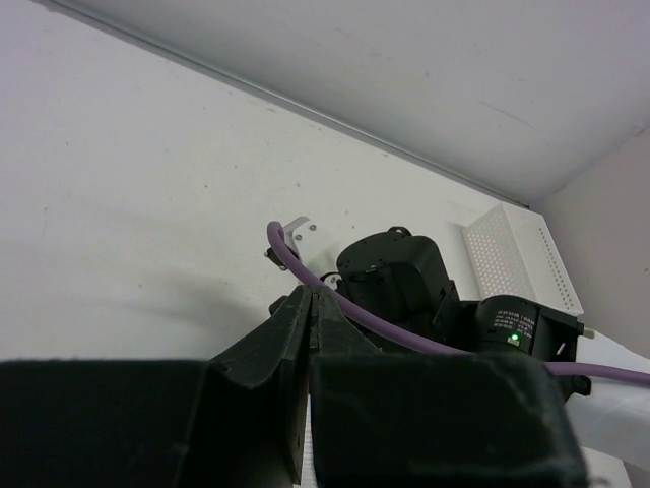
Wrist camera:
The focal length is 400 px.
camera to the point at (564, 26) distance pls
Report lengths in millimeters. approximately 649 millimeters
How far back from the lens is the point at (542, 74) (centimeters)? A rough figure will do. approximately 72 centimeters
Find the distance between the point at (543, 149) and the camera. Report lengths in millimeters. approximately 882 millimeters
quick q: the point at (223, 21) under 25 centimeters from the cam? no
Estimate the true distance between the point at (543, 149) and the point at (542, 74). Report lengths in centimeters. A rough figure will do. approximately 21 centimeters
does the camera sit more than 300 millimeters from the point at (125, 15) yes
